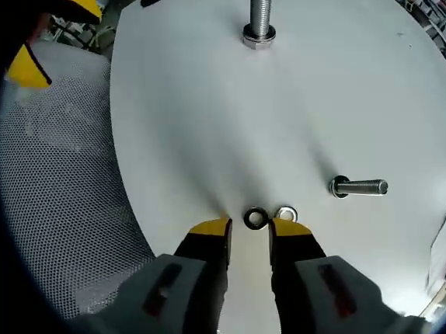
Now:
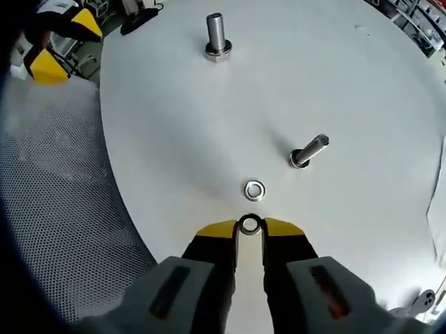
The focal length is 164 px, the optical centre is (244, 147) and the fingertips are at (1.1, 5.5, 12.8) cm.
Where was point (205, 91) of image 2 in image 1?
[240, 84]
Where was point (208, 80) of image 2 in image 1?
[244, 70]
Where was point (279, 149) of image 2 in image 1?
[321, 173]
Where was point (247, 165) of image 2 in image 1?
[283, 186]
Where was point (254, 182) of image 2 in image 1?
[288, 208]
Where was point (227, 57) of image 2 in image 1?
[268, 45]
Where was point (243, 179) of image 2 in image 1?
[277, 201]
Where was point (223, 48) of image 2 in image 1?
[265, 34]
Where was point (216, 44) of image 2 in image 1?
[257, 28]
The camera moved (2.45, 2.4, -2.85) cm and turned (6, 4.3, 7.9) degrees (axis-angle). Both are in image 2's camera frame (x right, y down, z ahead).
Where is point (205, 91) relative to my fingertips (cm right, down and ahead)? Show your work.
Match in image 1: (240, 84)
Lens distortion: too large to triangulate
Depth: about 18.3 cm
Right of the camera: about -4.6 cm
Down from the camera: about -6.7 cm
From the fingertips = (right, down, depth) - fingertips = (-4.6, -6.7, 18.3) - (1.1, 5.5, 12.8) = (-5.7, -12.2, 5.5) cm
Between the fingers? no
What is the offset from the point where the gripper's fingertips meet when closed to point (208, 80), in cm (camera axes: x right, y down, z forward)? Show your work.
Match in image 1: (244, 70)
Lens distortion: too large to triangulate
Depth: about 18.8 cm
Right of the camera: about -4.4 cm
Down from the camera: about -8.3 cm
From the fingertips = (right, down, depth) - fingertips = (-4.4, -8.3, 18.8) - (1.1, 5.5, 12.8) = (-5.5, -13.8, 6.0) cm
Between the fingers? no
